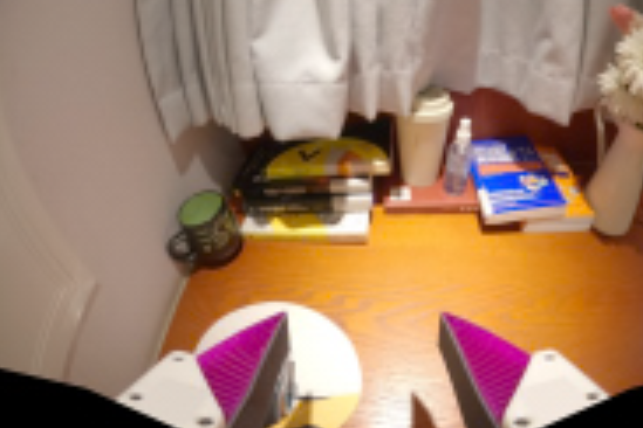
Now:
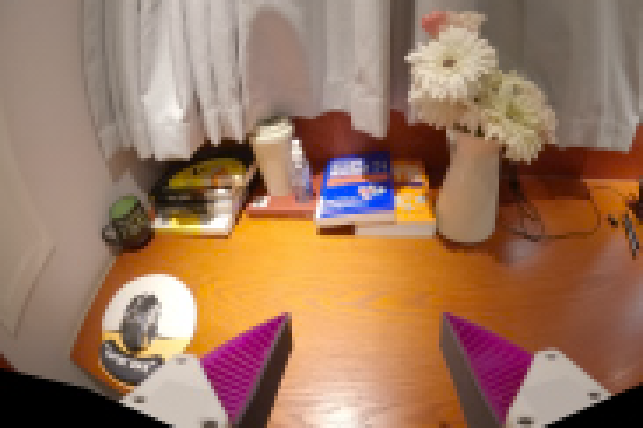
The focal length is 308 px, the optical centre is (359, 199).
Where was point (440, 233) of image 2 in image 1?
[594, 226]
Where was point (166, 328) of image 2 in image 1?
[313, 384]
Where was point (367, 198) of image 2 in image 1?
[534, 189]
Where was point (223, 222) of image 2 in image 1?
[359, 223]
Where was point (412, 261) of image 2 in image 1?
[581, 258]
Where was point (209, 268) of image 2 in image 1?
[354, 287]
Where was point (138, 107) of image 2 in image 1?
[248, 56]
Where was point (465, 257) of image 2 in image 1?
[617, 251]
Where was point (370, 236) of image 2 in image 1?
[535, 233]
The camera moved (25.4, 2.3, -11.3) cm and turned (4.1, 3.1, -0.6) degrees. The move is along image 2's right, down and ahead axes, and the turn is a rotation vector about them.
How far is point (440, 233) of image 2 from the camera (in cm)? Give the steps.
Match in image 1: (594, 226)
Lens distortion: too large to triangulate
Depth ≈ 56.7 cm
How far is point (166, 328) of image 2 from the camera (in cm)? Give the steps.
Match in image 1: (313, 384)
Lens distortion: too large to triangulate
Depth ≈ 41.0 cm
